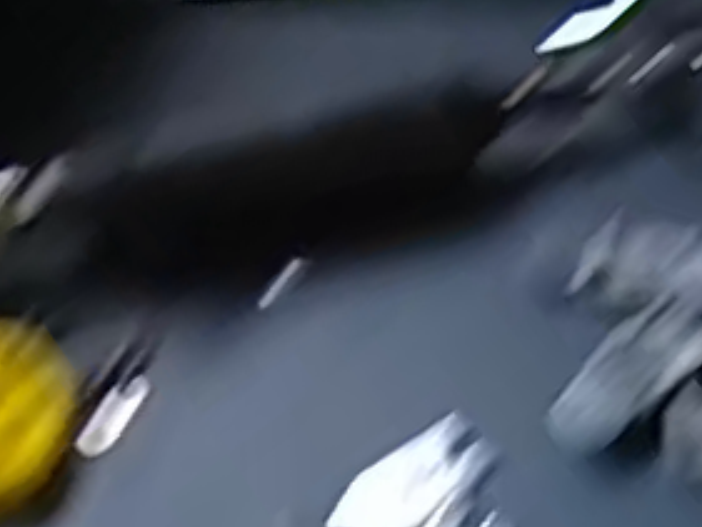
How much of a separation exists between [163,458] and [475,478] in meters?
0.09

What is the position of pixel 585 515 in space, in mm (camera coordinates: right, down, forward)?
(63, 68, 387)

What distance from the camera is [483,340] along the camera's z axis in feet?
1.44

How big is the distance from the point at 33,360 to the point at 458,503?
0.431 ft

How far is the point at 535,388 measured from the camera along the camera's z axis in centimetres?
41.8

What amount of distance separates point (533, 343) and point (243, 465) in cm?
9.4

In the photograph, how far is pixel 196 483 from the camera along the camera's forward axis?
40.5 centimetres

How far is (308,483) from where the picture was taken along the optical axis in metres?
0.40

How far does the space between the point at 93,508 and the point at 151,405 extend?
0.04 meters

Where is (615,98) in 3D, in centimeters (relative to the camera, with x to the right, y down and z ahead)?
(9.3, -5.8, 50.4)

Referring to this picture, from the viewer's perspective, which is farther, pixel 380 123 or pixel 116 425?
pixel 380 123

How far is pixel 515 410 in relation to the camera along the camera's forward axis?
1.353ft

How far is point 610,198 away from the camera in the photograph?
481 millimetres

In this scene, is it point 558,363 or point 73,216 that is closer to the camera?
point 558,363

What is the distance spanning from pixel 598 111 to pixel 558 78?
0.02 metres

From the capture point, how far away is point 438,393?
423 mm

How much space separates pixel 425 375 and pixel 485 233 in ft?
0.22

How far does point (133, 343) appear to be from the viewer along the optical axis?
444 millimetres

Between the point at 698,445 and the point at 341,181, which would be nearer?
the point at 698,445

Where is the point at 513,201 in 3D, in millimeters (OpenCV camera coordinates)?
(55, -21, 486)

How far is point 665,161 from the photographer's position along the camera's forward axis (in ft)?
1.63
